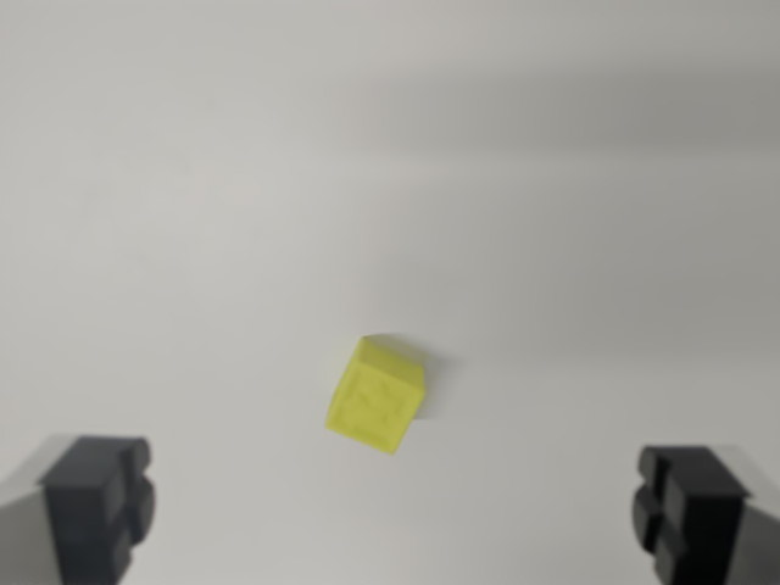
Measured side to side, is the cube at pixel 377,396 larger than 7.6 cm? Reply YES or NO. NO
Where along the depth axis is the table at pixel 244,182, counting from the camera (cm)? 44.1 cm
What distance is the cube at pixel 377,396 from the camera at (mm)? 427 mm
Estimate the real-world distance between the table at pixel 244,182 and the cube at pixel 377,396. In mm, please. 179 mm
